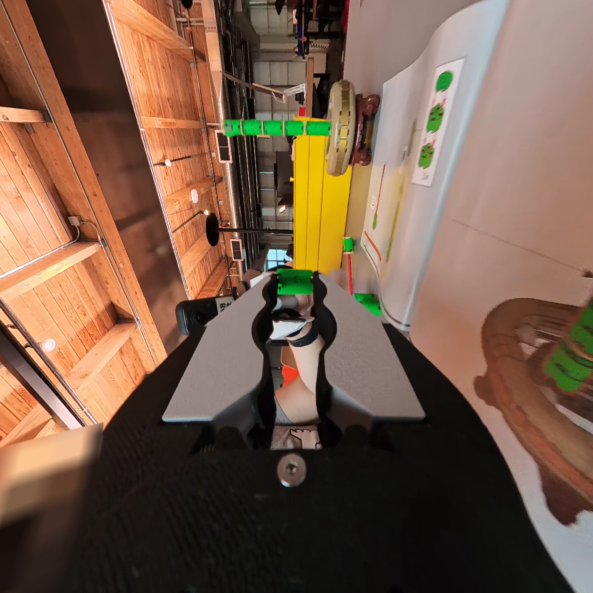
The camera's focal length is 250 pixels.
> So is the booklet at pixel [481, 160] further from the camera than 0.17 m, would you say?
No
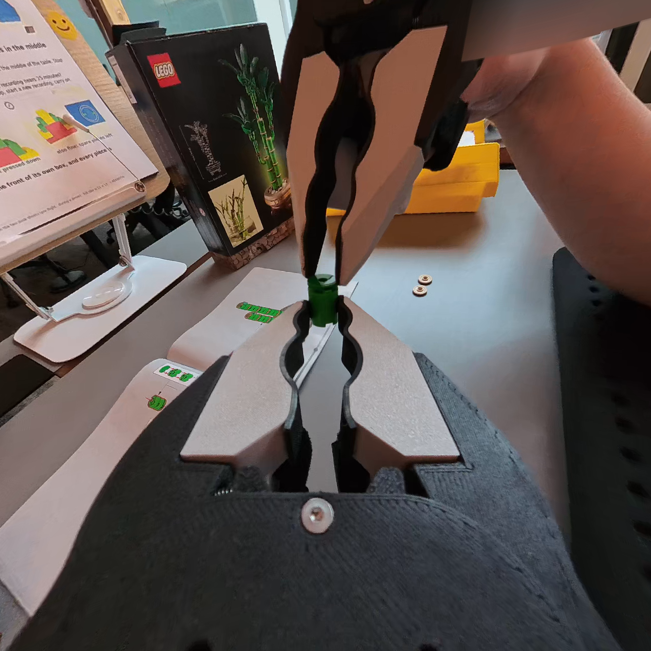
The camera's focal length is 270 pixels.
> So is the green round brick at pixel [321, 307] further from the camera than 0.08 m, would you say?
Yes
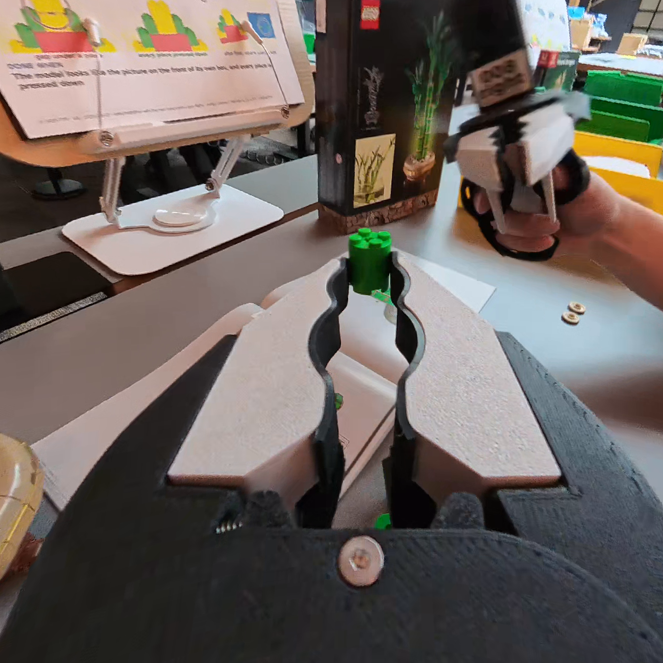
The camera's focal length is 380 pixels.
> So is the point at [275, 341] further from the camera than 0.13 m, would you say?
No
